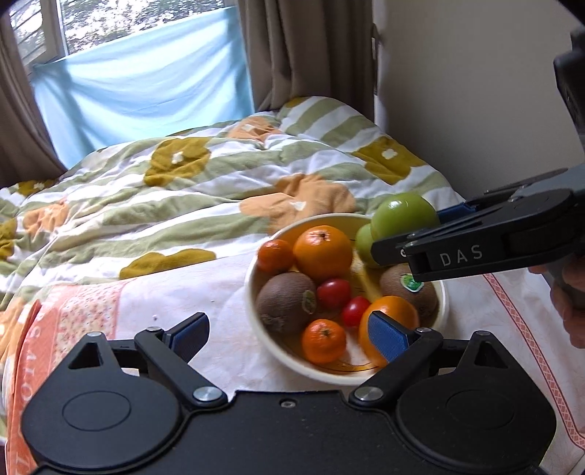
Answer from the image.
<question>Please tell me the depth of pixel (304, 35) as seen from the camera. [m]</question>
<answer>Estimated at 0.866 metres.</answer>
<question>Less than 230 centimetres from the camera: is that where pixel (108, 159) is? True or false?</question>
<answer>True.</answer>
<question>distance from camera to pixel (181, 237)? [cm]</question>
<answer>Estimated at 62.8 centimetres.</answer>
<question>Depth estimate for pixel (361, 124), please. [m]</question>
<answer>It's about 0.913 metres away.</answer>
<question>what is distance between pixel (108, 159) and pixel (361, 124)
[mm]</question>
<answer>I get 1045 millimetres.</answer>
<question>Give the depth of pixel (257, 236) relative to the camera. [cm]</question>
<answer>Approximately 61.4 centimetres.</answer>
